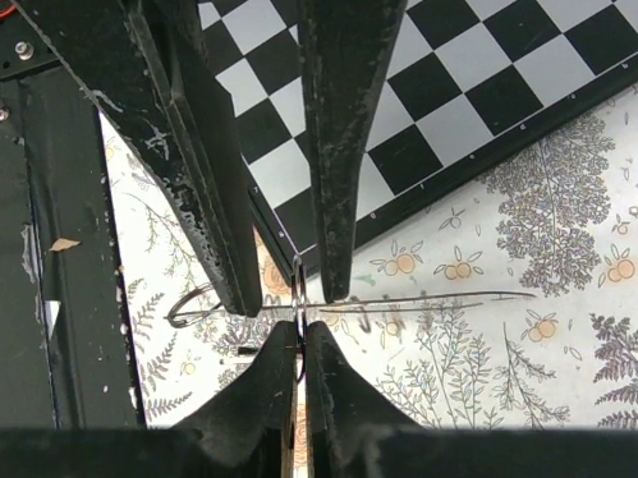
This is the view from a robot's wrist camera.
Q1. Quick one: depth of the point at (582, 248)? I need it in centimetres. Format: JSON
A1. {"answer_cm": 34.6}

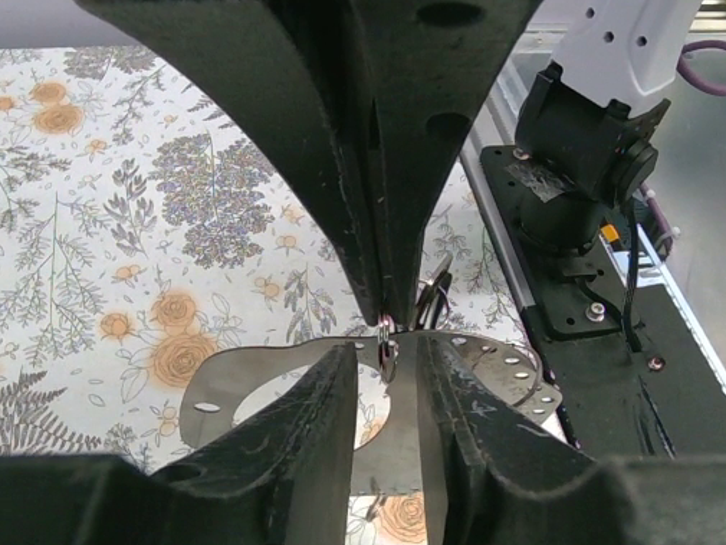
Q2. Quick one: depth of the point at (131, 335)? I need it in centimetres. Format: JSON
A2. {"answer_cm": 41.9}

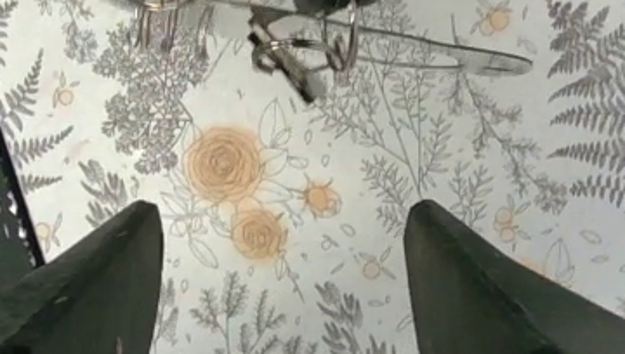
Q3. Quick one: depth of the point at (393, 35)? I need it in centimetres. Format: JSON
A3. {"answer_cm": 39.4}

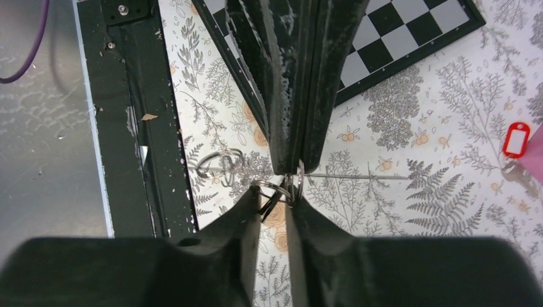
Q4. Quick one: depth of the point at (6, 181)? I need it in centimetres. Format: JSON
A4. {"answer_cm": 41.3}

